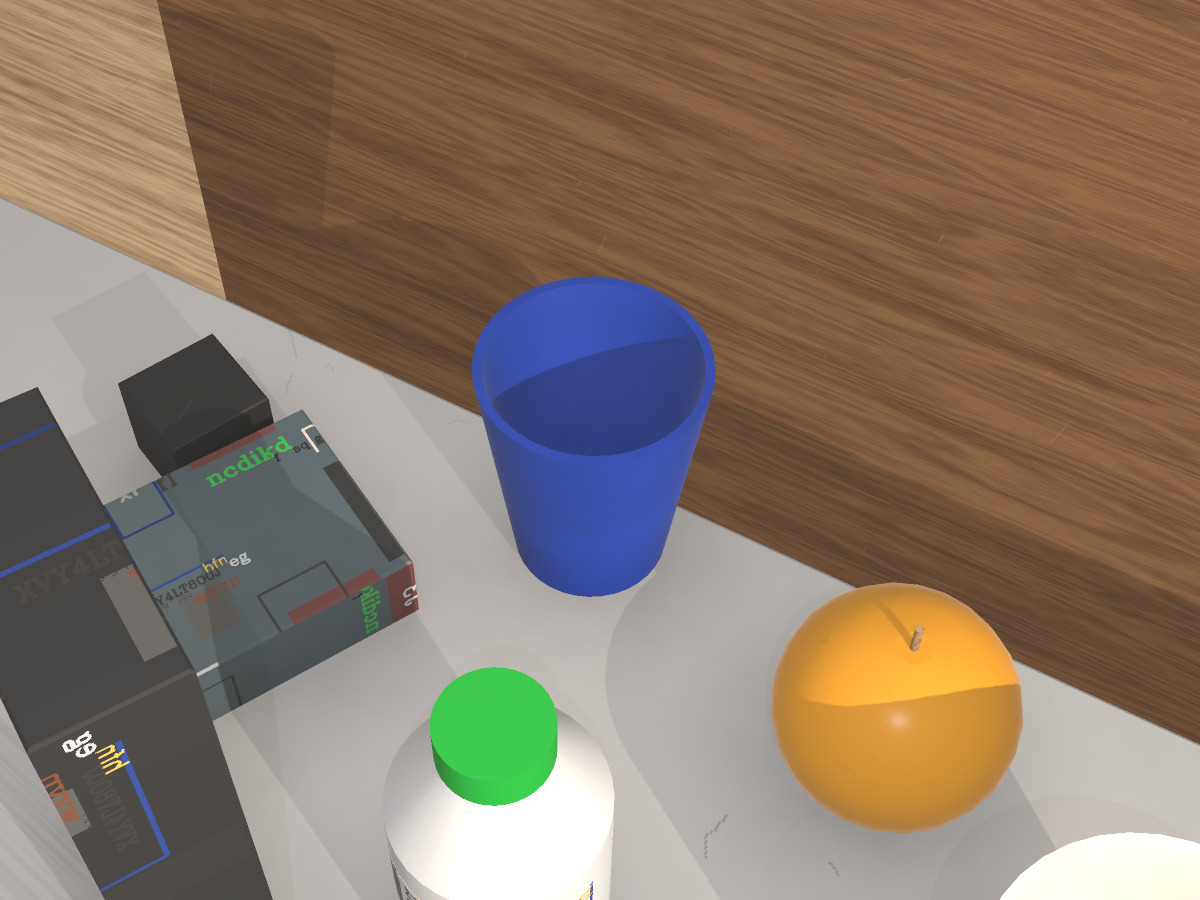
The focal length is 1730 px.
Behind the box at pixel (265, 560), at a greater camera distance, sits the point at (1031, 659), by 431 mm.
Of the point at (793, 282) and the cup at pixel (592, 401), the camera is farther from the point at (793, 282).
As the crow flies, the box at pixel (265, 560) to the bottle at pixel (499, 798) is 175 mm.
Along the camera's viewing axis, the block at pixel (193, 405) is 581 mm out.
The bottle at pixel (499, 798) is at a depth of 406 mm.
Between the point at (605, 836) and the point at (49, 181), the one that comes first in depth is the point at (605, 836).
